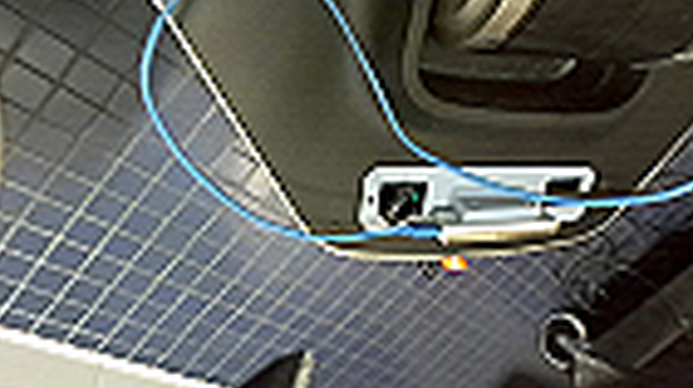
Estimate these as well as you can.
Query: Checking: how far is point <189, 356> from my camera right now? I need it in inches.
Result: 32.2in
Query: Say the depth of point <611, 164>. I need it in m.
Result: 0.396m
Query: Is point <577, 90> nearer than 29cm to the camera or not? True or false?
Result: False
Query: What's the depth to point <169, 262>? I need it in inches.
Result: 27.7in
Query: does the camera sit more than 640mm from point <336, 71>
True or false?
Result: False
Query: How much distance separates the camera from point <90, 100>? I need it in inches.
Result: 22.2in
